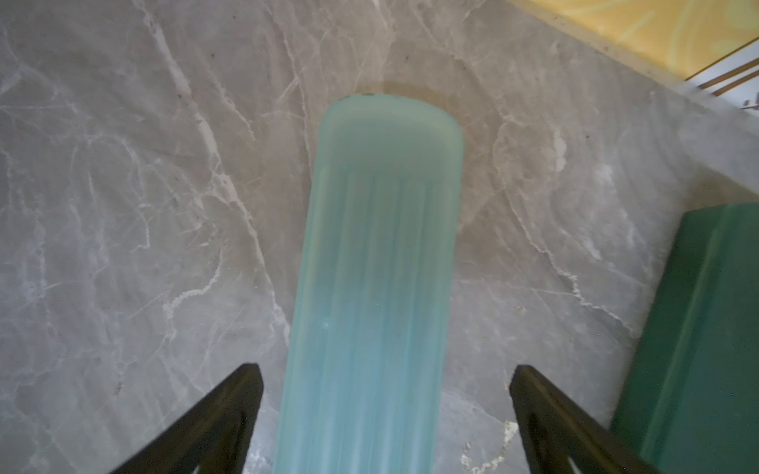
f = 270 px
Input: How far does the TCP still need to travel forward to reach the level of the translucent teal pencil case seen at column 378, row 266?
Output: 2.4 in
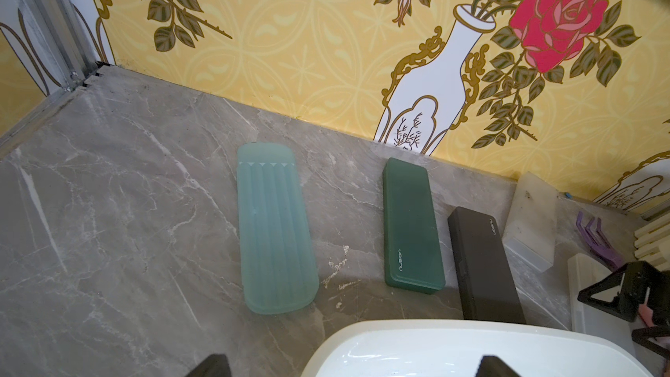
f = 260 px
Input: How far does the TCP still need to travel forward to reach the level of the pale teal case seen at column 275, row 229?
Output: 8.3 in
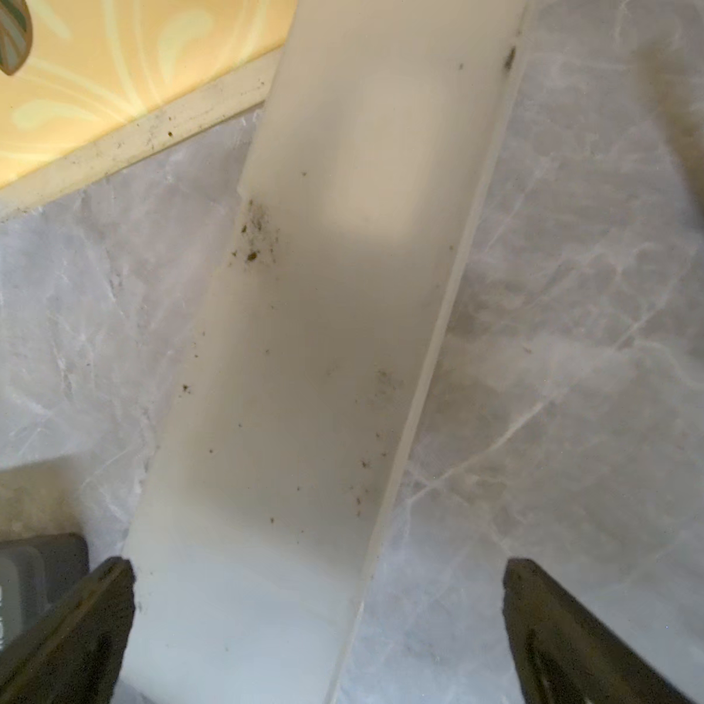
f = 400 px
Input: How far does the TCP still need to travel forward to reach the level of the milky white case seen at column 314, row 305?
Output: 1.8 in
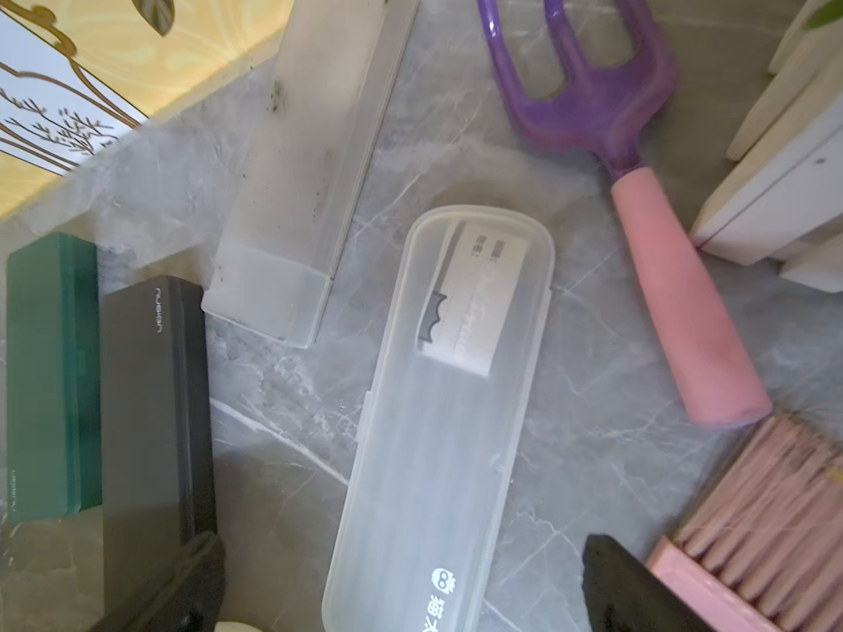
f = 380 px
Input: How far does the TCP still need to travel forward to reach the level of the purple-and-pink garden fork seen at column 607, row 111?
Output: 5.6 in
